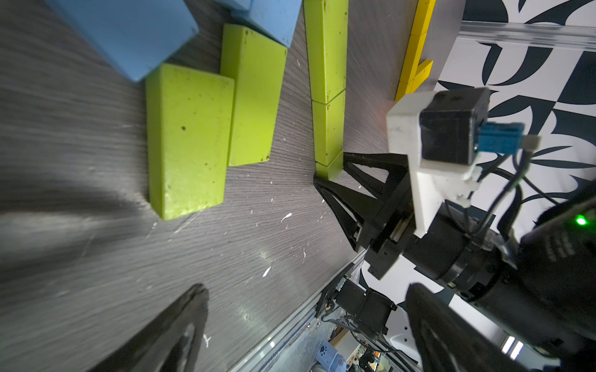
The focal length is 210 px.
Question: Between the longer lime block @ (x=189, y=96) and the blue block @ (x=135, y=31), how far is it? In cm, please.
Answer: 2.3 cm

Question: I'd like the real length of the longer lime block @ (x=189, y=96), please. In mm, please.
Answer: 60 mm

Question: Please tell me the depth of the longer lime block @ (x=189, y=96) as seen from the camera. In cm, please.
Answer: 8.1 cm

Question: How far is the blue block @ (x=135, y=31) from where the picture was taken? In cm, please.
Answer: 6.3 cm

